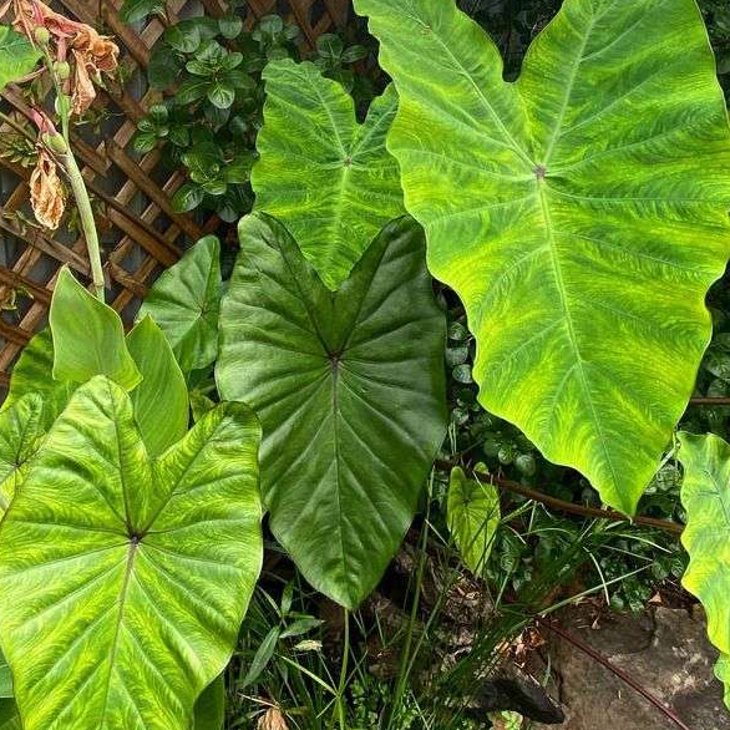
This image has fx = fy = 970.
**Which is the closer of the two, the large elephant ear leaf near (572, 202) or the thin branch near (571, 503)?**
the large elephant ear leaf

**What is the Euclidean distance between the large elephant ear leaf near (572, 202) and the thin branch near (571, 503)? A rough figure will do.**
48 cm

